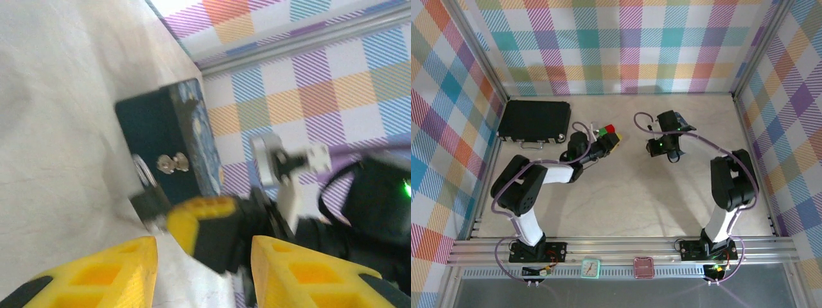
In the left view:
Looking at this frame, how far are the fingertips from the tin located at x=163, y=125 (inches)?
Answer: 8.1 inches.
